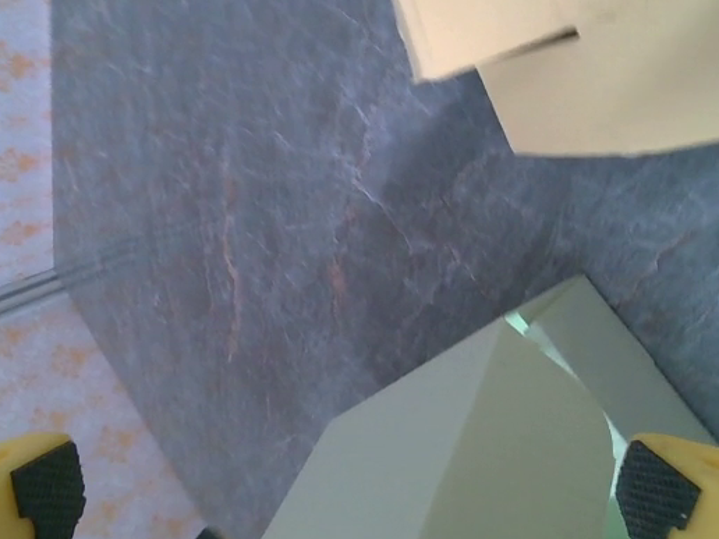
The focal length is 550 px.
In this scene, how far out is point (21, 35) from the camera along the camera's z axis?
0.449 metres

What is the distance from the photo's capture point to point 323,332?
326 millimetres

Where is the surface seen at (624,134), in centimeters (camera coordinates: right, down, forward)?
(7.3, -3.7, 14.9)

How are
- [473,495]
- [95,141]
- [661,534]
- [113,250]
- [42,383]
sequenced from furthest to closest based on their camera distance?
[42,383] → [113,250] → [95,141] → [473,495] → [661,534]

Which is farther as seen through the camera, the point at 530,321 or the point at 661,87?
the point at 530,321

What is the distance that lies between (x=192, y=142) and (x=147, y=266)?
0.622ft

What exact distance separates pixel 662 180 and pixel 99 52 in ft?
1.299

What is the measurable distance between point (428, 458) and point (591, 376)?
0.061 metres

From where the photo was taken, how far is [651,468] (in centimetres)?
8.6

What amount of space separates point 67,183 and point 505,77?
54.1 centimetres

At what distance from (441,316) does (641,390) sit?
0.304 feet

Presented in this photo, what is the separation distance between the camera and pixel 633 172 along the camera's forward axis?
16.7 cm

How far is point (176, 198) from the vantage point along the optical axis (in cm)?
39.9

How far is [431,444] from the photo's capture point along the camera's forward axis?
147 mm

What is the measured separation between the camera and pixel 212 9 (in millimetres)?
282

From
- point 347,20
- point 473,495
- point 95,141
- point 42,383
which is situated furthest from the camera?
point 42,383

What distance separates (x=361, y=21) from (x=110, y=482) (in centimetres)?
74.0

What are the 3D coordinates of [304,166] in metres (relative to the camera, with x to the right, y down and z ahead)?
(-0.028, -0.053, 0.279)

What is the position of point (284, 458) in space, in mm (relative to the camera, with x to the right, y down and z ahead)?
(-60, 151, 439)

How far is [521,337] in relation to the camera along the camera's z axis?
0.540 ft

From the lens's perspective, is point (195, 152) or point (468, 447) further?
point (195, 152)

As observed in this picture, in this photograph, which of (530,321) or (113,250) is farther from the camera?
(113,250)

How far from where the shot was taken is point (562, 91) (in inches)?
6.06
